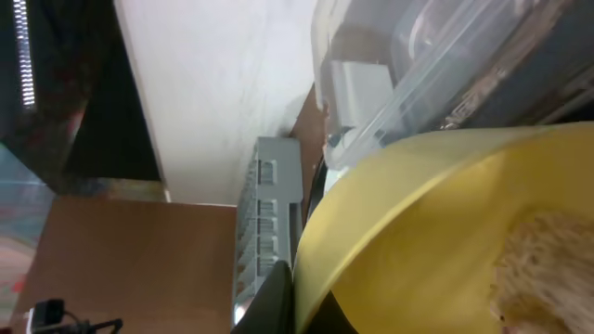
What's the z-distance of the bowl @ (436, 213) from the camera?
Answer: 122 millimetres.
Let me know whether point (108, 254) is farther from the camera than 2000 millimetres.
Answer: No.
I need to know which of point (556, 295) and point (340, 102) is farther from the camera.
Answer: Point (340, 102).
I want the one farther from the camera, point (183, 88) or point (329, 41).
Answer: Point (183, 88).
Depth to point (206, 39), please.
Answer: 556 millimetres.
Compute the norm of the vector from point (320, 57) to the bowl @ (436, 213).
Answer: 215 millimetres.
What's the camera depth reading for point (320, 57)?
Answer: 293 millimetres.
